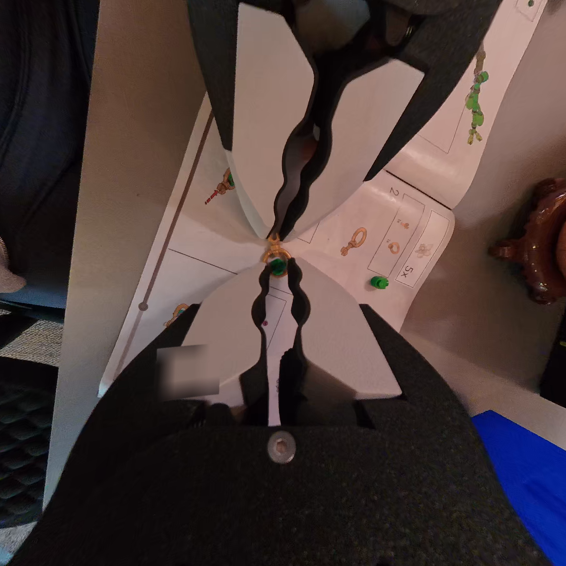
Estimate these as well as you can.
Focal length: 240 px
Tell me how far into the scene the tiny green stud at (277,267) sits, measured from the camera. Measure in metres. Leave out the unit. 0.150
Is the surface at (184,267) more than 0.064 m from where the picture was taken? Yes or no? Yes.
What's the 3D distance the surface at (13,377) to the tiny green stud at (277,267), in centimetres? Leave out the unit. 20.5
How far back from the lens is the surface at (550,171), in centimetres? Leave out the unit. 18.5
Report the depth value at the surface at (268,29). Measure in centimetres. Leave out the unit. 7.1
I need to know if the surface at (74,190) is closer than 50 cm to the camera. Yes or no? Yes.
